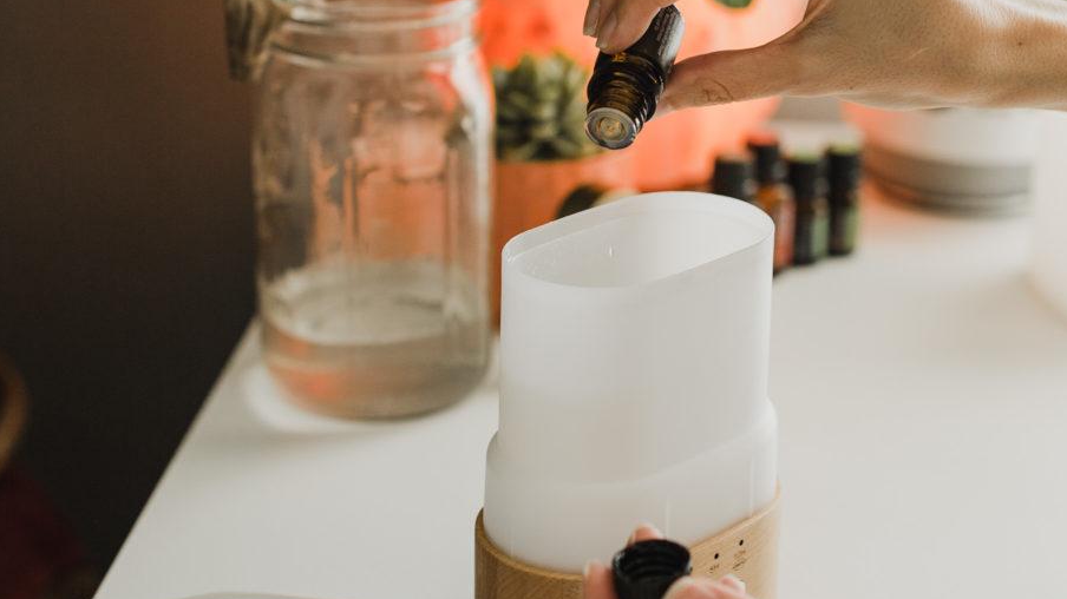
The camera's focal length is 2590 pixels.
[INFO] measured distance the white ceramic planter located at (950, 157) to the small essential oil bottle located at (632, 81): 40.2 cm
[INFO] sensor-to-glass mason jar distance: 100.0 cm
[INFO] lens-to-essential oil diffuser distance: 78.7 cm
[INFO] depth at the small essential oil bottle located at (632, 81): 79.6 cm
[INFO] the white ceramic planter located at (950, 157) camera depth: 117.5 cm
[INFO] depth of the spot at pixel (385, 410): 96.8 cm
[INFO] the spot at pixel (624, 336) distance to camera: 77.8 cm
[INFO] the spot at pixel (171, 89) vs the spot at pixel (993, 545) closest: the spot at pixel (993, 545)
